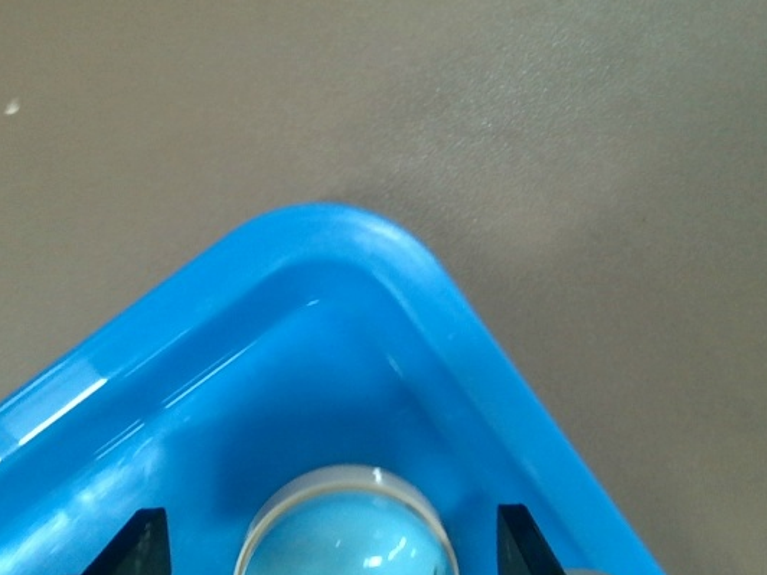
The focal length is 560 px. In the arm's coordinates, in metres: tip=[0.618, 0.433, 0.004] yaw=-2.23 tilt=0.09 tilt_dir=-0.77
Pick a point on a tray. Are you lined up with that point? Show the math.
Tray: pixel (316, 343)
Spot straight below the gripper: (332, 516)
Error right in the image ≈ -0.004 m
Error up in the image ≈ 0.050 m
Image right, in the arm's axes = (cos(yaw), sin(yaw)) = (cos(-2.23), sin(-2.23)) = (-0.612, -0.790)
Image up, in the arm's axes = (-sin(yaw), cos(yaw)) = (0.790, -0.612)
Move = error right × image right + error up × image up = -0.004 × (-0.612, -0.790) + 0.050 × (0.790, -0.612) = (0.042, -0.027) m
Target = tip + move = (0.618, 0.433) + (0.042, -0.027) = (0.660, 0.406) m
Distance to move = √(0.042² + (-0.027)²) = 0.050 m
Lined up (within 0.02 m)? 0.050 ≥ 0.02, so no
